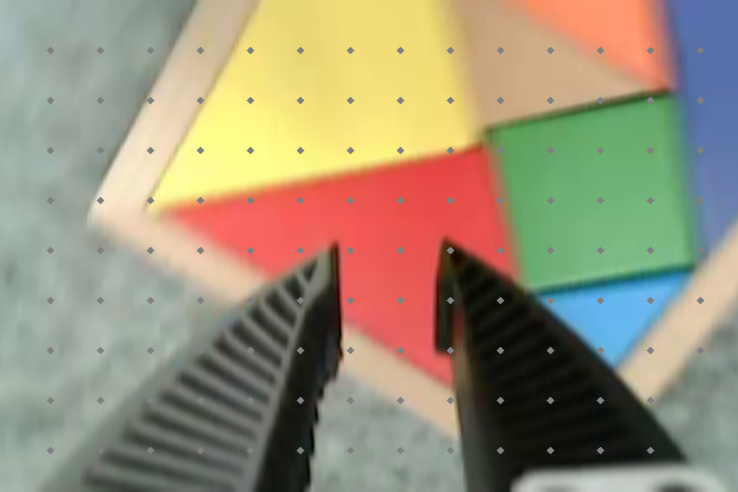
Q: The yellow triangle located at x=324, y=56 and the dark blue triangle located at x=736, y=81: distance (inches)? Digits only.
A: 3
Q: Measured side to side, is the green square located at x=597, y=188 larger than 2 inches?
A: nope
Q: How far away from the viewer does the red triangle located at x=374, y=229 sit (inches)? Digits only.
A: 6
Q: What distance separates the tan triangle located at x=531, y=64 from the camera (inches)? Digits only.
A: 5
